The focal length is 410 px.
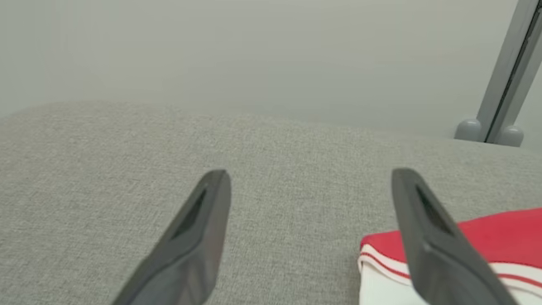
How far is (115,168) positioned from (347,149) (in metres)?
0.17

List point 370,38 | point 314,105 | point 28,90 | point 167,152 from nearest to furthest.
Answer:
point 167,152, point 370,38, point 314,105, point 28,90

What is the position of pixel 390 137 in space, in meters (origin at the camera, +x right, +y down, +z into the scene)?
(0.107, -0.013, 0.354)

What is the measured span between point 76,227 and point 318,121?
0.51 meters

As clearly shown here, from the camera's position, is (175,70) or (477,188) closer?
(477,188)

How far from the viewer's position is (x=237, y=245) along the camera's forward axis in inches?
9.06

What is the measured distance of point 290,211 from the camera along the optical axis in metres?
0.26

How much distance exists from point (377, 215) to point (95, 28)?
24.53 inches

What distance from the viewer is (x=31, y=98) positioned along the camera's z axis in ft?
2.63

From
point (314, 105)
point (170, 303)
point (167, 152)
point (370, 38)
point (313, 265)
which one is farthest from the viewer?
point (314, 105)

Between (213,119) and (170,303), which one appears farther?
(213,119)

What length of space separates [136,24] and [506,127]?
2.089 ft

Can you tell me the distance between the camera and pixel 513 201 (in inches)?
10.68

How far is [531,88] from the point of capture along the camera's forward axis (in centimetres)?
60.5

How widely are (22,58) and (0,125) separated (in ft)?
1.55

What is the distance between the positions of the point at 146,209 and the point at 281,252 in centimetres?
9.1

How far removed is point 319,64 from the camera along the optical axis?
26.07 inches

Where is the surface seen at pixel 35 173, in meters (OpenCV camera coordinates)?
(-0.160, 0.015, 0.296)

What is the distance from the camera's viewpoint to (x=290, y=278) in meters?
0.21

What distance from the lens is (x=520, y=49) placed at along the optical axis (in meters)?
0.59

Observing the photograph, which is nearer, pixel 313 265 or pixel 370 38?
pixel 313 265

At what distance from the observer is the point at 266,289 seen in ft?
0.67

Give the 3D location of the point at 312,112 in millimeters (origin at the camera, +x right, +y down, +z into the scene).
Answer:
(73, -68, 706)
